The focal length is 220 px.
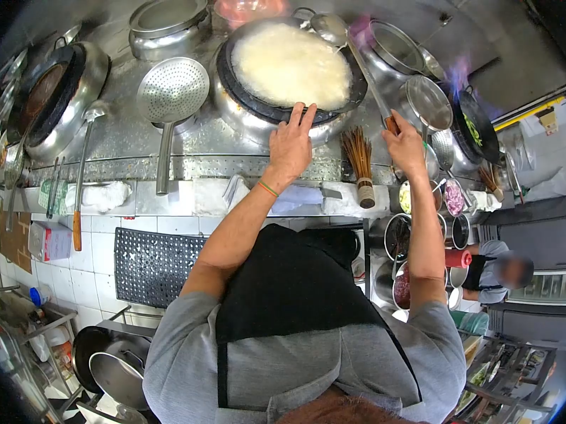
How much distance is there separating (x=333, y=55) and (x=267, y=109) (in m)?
0.29

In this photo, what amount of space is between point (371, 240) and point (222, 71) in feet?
2.37

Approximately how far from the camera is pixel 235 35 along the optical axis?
469 mm

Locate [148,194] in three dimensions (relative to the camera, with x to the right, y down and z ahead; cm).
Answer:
(-37.7, -4.6, 52.7)

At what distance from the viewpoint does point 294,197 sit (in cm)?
57.1

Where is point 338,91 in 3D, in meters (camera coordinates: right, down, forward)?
(0.156, -0.344, 0.538)

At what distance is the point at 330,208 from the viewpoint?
0.61 m

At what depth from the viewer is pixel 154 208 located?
527mm

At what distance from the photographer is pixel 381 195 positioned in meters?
0.65

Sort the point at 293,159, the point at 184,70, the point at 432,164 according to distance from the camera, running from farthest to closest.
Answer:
the point at 432,164, the point at 184,70, the point at 293,159

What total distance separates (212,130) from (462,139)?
43.06 inches

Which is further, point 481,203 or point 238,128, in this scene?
point 481,203

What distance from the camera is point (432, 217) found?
347 millimetres

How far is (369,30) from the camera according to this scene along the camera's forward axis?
0.63 meters

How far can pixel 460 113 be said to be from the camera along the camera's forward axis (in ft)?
2.29

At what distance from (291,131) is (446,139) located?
85.3 cm

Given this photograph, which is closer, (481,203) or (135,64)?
(135,64)

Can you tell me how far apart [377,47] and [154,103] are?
86.6 centimetres

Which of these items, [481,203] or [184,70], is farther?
[481,203]

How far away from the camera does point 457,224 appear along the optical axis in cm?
73.2

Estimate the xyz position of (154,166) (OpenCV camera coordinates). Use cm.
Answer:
(-39.5, -13.6, 57.4)

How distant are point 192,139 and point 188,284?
0.46 meters

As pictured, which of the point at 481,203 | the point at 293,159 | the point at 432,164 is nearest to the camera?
the point at 293,159
